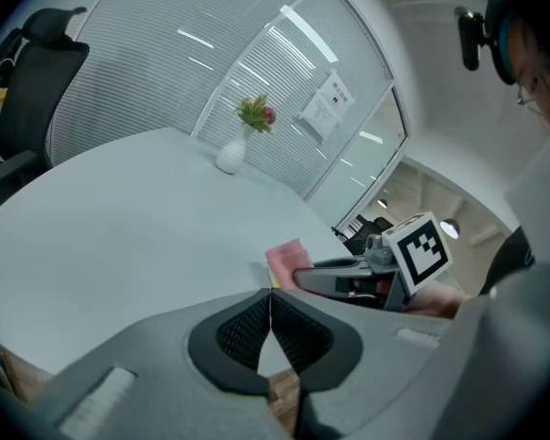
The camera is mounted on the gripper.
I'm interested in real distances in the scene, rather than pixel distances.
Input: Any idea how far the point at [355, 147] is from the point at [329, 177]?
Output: Roughly 0.492 metres
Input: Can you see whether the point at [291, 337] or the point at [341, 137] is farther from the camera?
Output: The point at [341, 137]
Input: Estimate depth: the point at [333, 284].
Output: Roughly 0.156 metres
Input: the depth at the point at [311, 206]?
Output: Roughly 1.668 metres
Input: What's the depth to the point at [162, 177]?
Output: Roughly 0.261 metres
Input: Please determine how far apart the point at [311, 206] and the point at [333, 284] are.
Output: Roughly 1.575 metres
